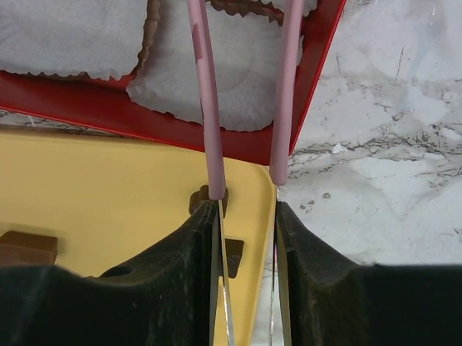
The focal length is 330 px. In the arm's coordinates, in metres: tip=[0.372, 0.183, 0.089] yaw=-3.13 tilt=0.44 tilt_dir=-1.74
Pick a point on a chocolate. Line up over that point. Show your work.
Chocolate: pixel (17, 247)
Where the gripper would land: (242, 151)
Gap right in the image ≈ -0.153 m
Gap up in the image ≈ -0.055 m
Image right, in the arm's axes = (cos(yaw), sin(yaw)) = (cos(-3.13), sin(-3.13)) = (-1.000, -0.012)
Image up, in the arm's axes = (-sin(yaw), cos(yaw)) = (0.012, -1.000)
Move = gap right × image right + gap up × image up = -0.153 × (-1.000, -0.012) + (-0.055) × (0.012, -1.000) = (0.152, 0.057) m
New position = tip + move = (0.372, 0.183) + (0.152, 0.057) = (0.524, 0.240) m
Length of the move = √(0.152² + 0.057²) = 0.162 m
Lined up before the move (within 0.02 m)? 0.162 ≥ 0.02, so no
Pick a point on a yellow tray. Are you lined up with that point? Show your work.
Yellow tray: pixel (106, 195)
Where the gripper would land: (242, 151)
Gap right in the image ≈ -0.093 m
Gap up in the image ≈ -0.027 m
Image right, in the arm's axes = (cos(yaw), sin(yaw)) = (cos(-3.13), sin(-3.13)) = (-1.000, -0.012)
Image up, in the arm's axes = (-sin(yaw), cos(yaw)) = (0.012, -1.000)
Move = gap right × image right + gap up × image up = -0.093 × (-1.000, -0.012) + (-0.027) × (0.012, -1.000) = (0.093, 0.028) m
New position = tip + move = (0.372, 0.183) + (0.093, 0.028) = (0.465, 0.211) m
Length of the move = √(0.093² + 0.028²) = 0.097 m
Lined up (within 0.02 m)? 0.097 ≥ 0.02, so no
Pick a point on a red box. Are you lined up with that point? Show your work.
Red box: pixel (100, 105)
Where the gripper would land: (242, 151)
Gap right in the image ≈ -0.070 m
Gap up in the image ≈ 0.043 m
Image right, in the arm's axes = (cos(yaw), sin(yaw)) = (cos(-3.13), sin(-3.13)) = (-1.000, -0.012)
Image up, in the arm's axes = (-sin(yaw), cos(yaw)) = (0.012, -1.000)
Move = gap right × image right + gap up × image up = -0.070 × (-1.000, -0.012) + 0.043 × (0.012, -1.000) = (0.071, -0.042) m
New position = tip + move = (0.372, 0.183) + (0.071, -0.042) = (0.443, 0.141) m
Length of the move = √(0.071² + (-0.042)²) = 0.082 m
Lined up (within 0.02 m)? 0.082 ≥ 0.02, so no
